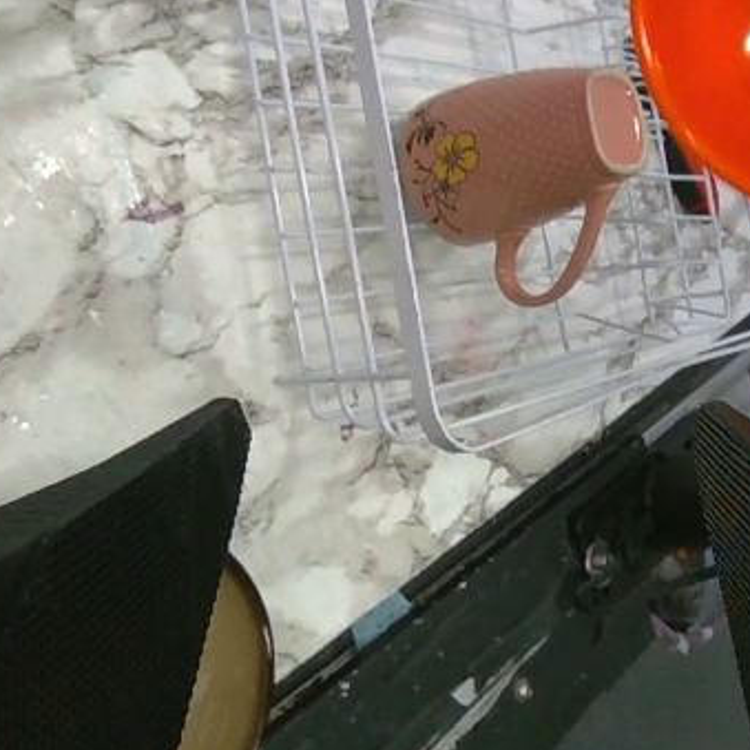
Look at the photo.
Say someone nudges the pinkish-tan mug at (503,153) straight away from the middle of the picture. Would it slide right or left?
Right
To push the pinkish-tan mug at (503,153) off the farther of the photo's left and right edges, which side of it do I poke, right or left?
Right
